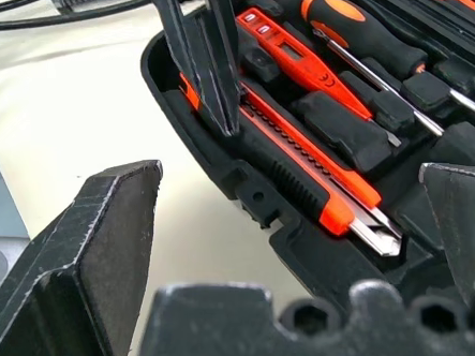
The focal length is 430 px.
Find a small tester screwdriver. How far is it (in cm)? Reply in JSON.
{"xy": [295, 61], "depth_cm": 22.5}
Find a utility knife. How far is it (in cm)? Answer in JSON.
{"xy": [306, 164], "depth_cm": 18.8}
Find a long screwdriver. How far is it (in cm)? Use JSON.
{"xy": [376, 41], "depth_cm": 22.6}
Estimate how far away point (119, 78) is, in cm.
25.7
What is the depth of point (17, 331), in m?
0.052
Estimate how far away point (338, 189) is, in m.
0.183
